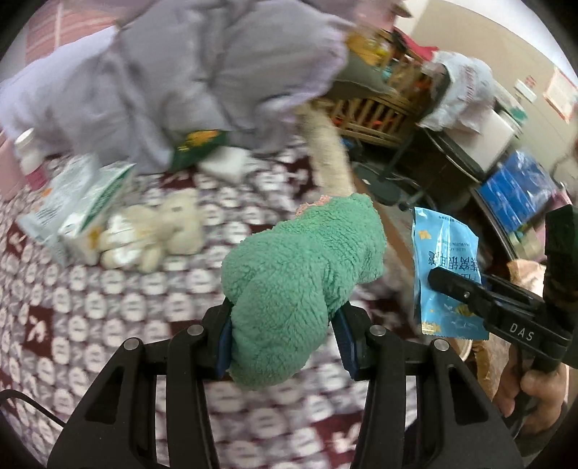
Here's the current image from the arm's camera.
Input: Determine the distance from the lilac quilt @ (173, 79) to the wrapper @ (444, 260). Round it.
Output: roughly 0.33 m
Input: Determine the distance from the green packet @ (199, 144) to the green fleece cloth @ (303, 267). Round it.
Output: roughly 0.23 m
Input: Determine the distance from point (163, 149) to the cream plush toy @ (159, 231). Round it.
Output: roughly 0.14 m
Input: Determine the distance from the white-green carton @ (94, 213) to point (462, 194). Round it.
Output: roughly 1.65 m
